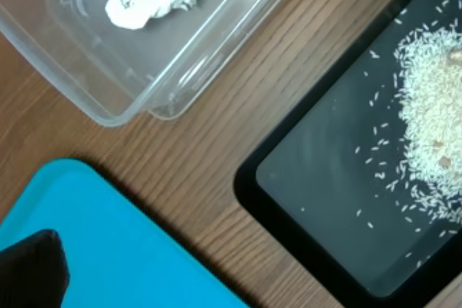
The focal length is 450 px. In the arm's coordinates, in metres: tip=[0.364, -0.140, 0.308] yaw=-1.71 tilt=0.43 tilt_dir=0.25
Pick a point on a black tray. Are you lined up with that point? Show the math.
Black tray: at (386, 264)
Spot straight below the gripper: (337, 118)
Gap right in the picture ~ 0.046 m
Gap up in the picture ~ -0.132 m
Picture right, in the arm's axes = (cos(yaw), sin(yaw)) = (cos(-1.71), sin(-1.71)) = (-0.139, -0.990)
Picture up, in the arm's axes = (-sin(yaw), cos(yaw)) = (0.990, -0.139)
Move = gap right * picture right + gap up * picture up = 0.046 * (-0.139, -0.990) + (-0.132) * (0.990, -0.139) = (-0.137, -0.027) m
New position = tip + move = (0.364, -0.140) + (-0.137, -0.027) = (0.227, -0.167) m
Distance to move = sqrt((-0.137)**2 + (-0.027)**2) = 0.140 m
Lined up (within 0.02 m)? 0.140 >= 0.02, so no
